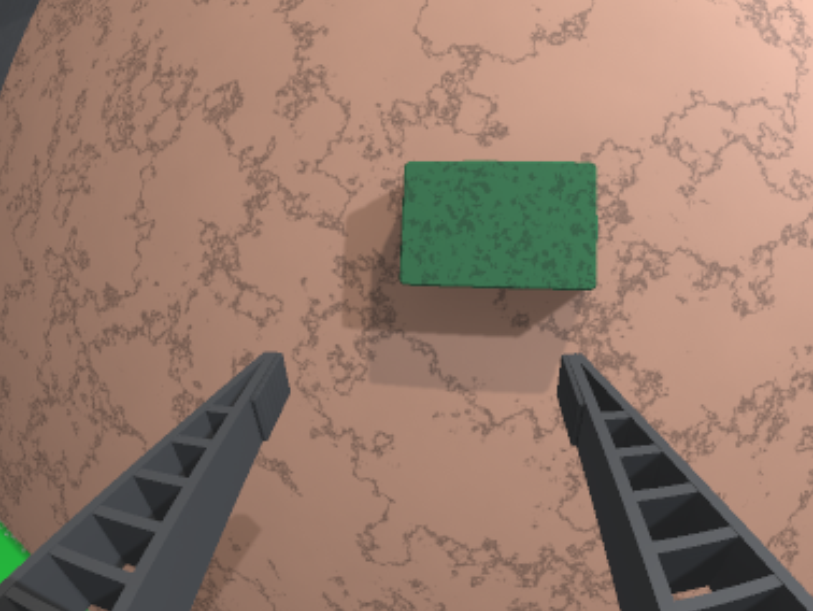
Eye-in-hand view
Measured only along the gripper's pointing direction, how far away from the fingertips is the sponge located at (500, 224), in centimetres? 10.1 centimetres
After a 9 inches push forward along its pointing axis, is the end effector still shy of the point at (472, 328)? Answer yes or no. No
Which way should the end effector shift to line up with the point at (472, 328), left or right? Right
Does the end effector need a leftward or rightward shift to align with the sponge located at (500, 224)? Right
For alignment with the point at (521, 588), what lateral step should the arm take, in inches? Right by 1.9 inches
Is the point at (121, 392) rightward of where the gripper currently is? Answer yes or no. No
